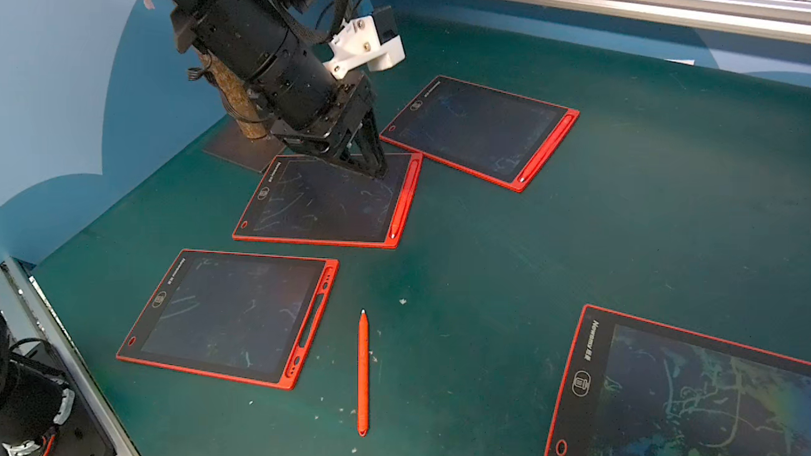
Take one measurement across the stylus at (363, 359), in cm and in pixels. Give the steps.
Real size ~ 11.9 cm
Edges: (363, 310), (363, 436)
Apparent size = 436 - 310 = 126 px
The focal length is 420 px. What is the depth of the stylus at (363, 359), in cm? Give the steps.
Depth = focal length * real size / apparent size = 420 * 11.9 / 126 = 39.7 cm
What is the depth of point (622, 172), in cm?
46.7
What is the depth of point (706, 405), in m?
0.322
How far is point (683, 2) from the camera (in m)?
0.480
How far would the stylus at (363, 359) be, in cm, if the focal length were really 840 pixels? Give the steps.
Depth = focal length * real size / apparent size = 840 * 11.9 / 126 = 79.3 cm
